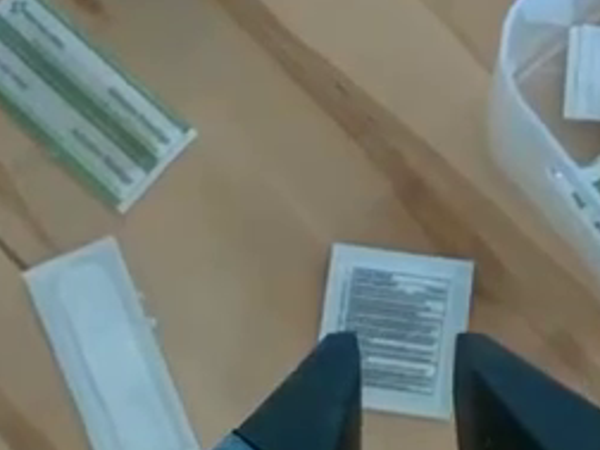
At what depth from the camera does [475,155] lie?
0.280 m

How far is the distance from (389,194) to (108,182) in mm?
102

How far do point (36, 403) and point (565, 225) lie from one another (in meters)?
0.194

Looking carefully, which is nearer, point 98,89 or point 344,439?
point 344,439

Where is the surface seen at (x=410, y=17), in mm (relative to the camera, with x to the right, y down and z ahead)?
(42, -77, 286)

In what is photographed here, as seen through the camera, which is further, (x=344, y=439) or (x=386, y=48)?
(x=386, y=48)

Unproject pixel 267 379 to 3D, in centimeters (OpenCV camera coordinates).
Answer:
(-1.1, 5.5, 27.5)

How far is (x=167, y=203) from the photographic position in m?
0.284

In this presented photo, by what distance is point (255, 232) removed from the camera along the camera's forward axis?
0.281 metres

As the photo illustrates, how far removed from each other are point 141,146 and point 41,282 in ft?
0.198

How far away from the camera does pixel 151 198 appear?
0.934ft

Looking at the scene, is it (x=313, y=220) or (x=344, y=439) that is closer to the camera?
(x=344, y=439)

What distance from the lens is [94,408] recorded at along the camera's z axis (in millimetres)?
278

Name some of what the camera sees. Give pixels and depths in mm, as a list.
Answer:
- square packet (398,325): 273 mm
- green strip (70,91): 288 mm
- white strip (110,367): 279 mm

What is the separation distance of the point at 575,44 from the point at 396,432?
155mm

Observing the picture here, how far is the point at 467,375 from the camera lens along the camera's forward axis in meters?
0.097

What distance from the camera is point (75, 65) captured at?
28.9cm

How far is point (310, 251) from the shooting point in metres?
0.279
